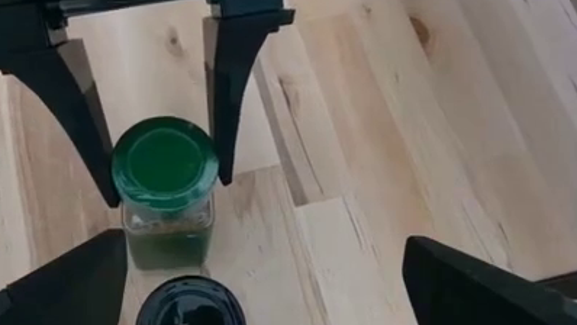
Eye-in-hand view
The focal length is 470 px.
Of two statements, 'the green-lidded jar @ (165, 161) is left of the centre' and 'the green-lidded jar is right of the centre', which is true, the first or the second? The first
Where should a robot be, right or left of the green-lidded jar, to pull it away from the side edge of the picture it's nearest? Right
